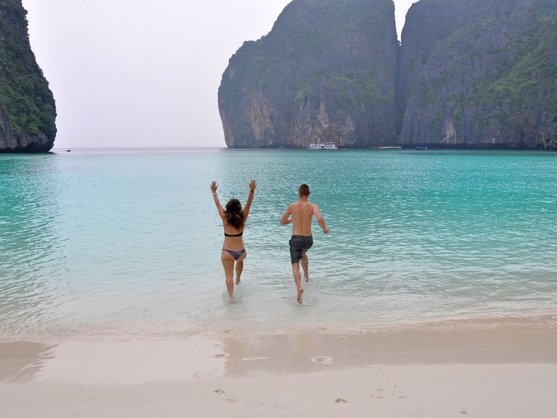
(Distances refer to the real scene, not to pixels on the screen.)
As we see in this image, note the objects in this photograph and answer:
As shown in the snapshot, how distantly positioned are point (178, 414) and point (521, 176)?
36.2 metres

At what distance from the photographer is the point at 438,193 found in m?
21.7

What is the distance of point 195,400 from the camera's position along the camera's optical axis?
3.55 meters

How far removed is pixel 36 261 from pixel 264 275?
17.9 feet

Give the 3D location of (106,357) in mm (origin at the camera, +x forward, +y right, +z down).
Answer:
(4464, -1992, 1727)

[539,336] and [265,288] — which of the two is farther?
[265,288]

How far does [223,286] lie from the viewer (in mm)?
7243

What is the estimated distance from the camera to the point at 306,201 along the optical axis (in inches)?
255

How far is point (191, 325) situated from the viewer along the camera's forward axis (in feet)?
17.9

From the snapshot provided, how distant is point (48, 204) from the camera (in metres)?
18.3

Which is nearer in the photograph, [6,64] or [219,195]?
[219,195]

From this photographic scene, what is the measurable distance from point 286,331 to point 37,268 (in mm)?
6282

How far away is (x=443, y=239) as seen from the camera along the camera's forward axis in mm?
10743

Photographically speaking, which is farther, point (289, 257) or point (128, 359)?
point (289, 257)

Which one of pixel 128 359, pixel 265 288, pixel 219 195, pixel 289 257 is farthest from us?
pixel 219 195

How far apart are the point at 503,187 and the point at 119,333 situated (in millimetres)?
26309

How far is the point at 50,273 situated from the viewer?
810cm

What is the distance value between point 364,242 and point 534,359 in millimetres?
6315

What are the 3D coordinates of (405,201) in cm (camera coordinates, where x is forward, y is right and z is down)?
(1865, 628, -36)

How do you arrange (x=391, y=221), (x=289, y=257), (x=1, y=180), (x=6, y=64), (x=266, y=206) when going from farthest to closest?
(x=6, y=64), (x=1, y=180), (x=266, y=206), (x=391, y=221), (x=289, y=257)

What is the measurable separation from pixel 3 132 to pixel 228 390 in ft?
281

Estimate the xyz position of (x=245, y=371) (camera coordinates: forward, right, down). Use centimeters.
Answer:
(407, -36, 173)

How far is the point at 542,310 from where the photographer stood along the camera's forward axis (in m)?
5.80
